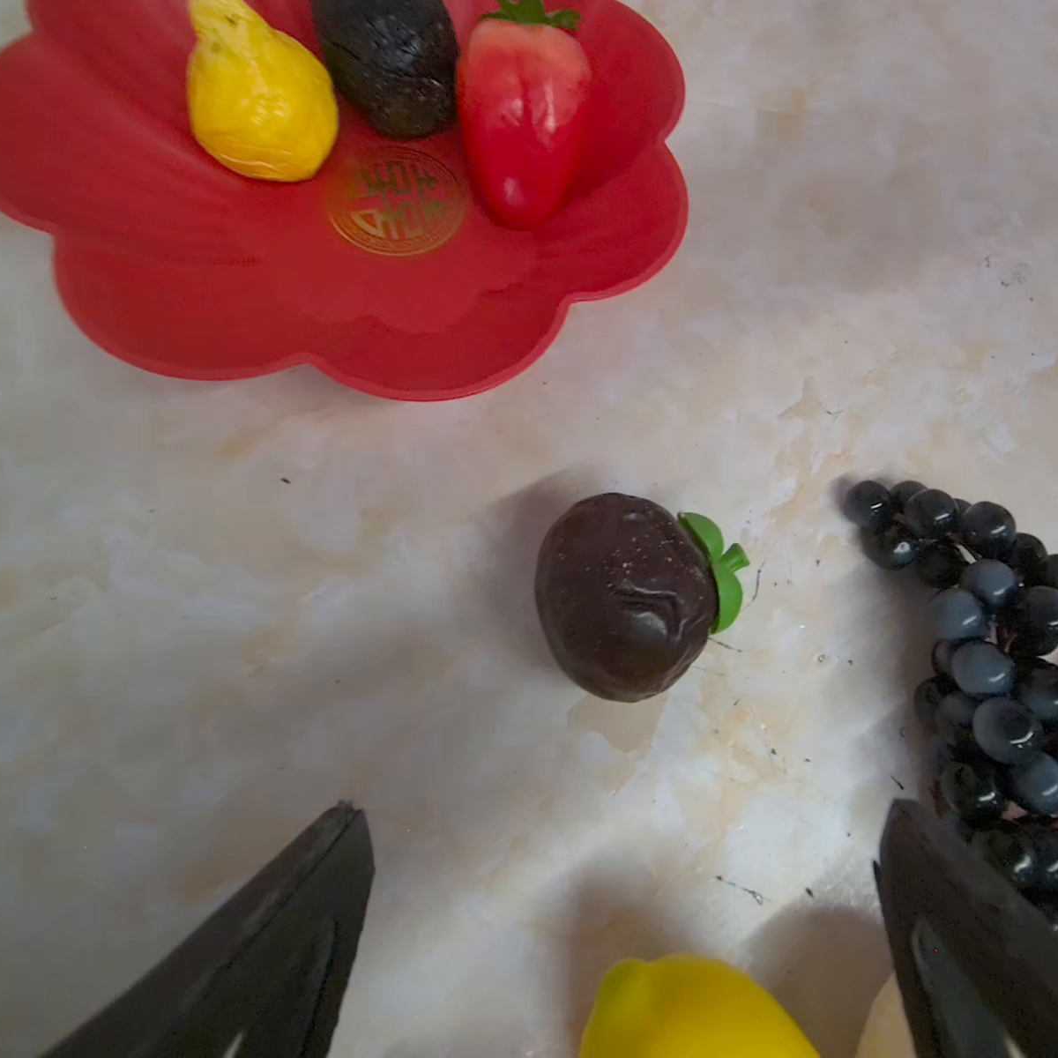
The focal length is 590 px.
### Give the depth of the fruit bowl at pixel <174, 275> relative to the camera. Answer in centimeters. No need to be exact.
21 centimeters

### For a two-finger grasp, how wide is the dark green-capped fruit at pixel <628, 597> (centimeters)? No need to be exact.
5 centimeters

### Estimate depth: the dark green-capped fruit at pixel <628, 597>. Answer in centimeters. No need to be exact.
17 centimeters

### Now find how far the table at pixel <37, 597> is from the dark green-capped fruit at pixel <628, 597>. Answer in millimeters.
193 millimeters

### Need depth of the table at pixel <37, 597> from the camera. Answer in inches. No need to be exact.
8 inches

